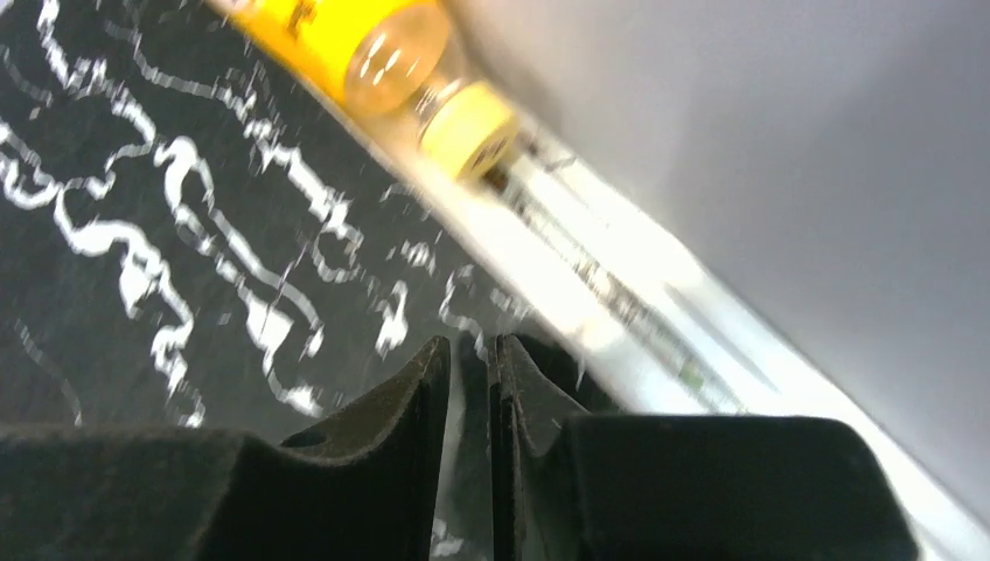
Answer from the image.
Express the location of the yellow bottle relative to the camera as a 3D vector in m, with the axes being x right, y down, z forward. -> (-0.036, -0.072, 0.154)
